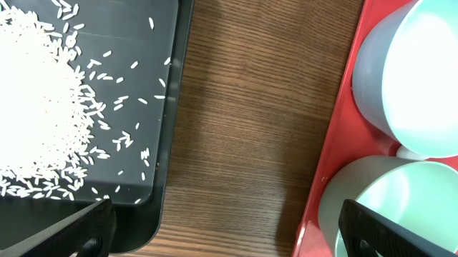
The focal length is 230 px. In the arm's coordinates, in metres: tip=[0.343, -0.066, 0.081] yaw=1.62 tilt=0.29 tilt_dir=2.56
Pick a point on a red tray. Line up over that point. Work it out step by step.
Red tray: pixel (355, 141)
Where the gripper would land: (207, 146)
Gap right in the image ≈ 0.132 m
Gap up in the image ≈ -0.002 m
Image right, in the arm's axes = (cos(yaw), sin(yaw)) = (cos(1.62), sin(1.62)) = (-0.049, 0.999)
Image up, in the arm's axes = (-sin(yaw), cos(yaw)) = (-0.999, -0.049)
Move = gap right × image right + gap up × image up = 0.132 × (-0.049, 0.999) + (-0.002) × (-0.999, -0.049) = (-0.004, 0.132) m
Goal = tip + move = (0.343, -0.066) + (-0.004, 0.132) = (0.339, 0.066) m
Distance to move = √((-0.004)² + 0.132²) = 0.132 m
Lined up already (within 0.02 m)? 0.132 ≥ 0.02, so no
